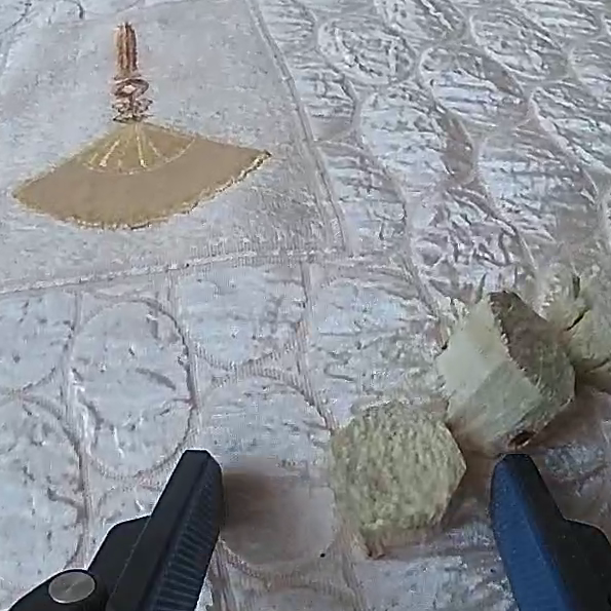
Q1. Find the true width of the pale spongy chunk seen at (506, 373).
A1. 2.8cm

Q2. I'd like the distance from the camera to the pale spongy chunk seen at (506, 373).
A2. 11.4cm

